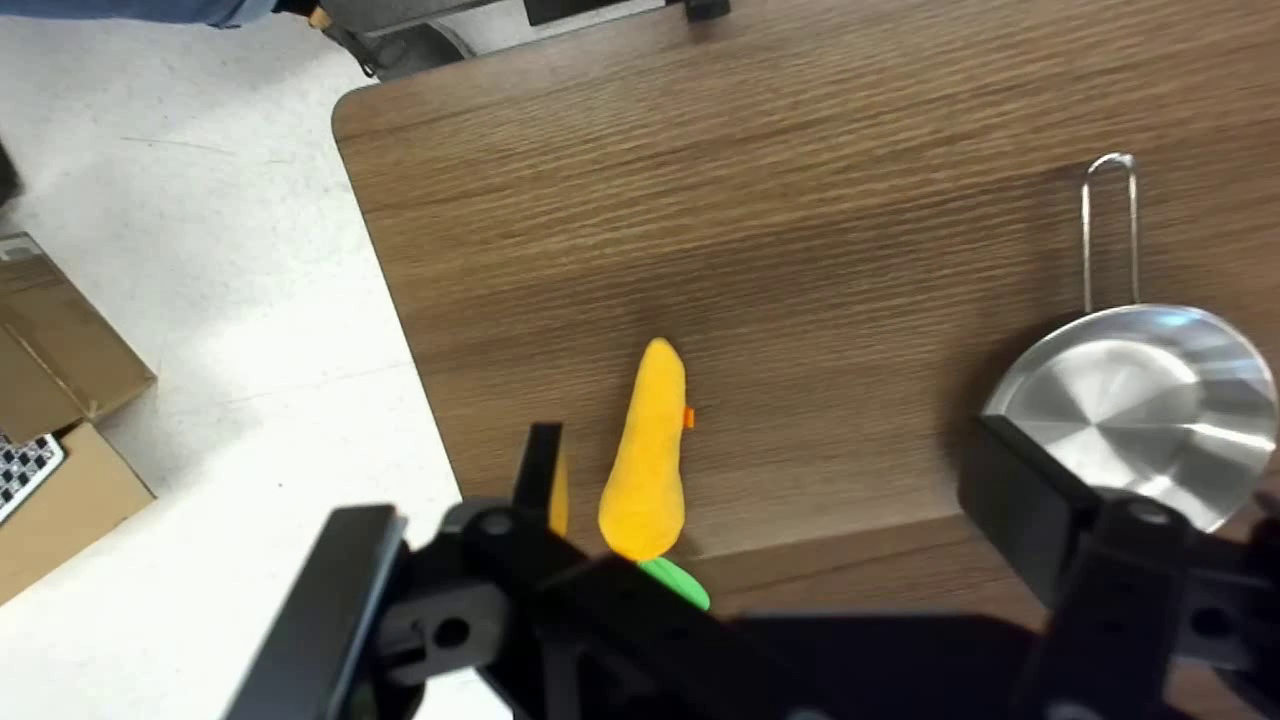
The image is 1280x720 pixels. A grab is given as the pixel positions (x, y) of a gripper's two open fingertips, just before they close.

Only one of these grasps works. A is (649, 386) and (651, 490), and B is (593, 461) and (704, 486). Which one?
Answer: B

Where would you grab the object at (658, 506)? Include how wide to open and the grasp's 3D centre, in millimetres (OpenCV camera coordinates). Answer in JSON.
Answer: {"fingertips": [[600, 425], [706, 454]], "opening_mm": 51, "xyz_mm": [5, 36, 341]}

